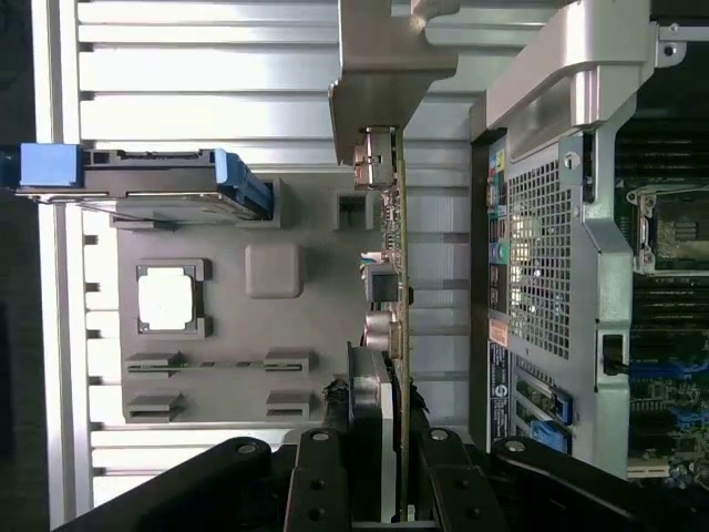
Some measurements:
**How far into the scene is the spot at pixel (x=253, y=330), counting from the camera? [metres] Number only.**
0.365

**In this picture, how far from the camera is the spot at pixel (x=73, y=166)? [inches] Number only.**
8.1

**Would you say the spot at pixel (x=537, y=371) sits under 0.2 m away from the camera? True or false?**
false

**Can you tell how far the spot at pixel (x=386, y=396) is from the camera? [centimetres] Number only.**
11.9

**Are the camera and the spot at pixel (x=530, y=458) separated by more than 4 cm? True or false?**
true

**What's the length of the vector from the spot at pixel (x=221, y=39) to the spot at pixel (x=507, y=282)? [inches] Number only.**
12.0

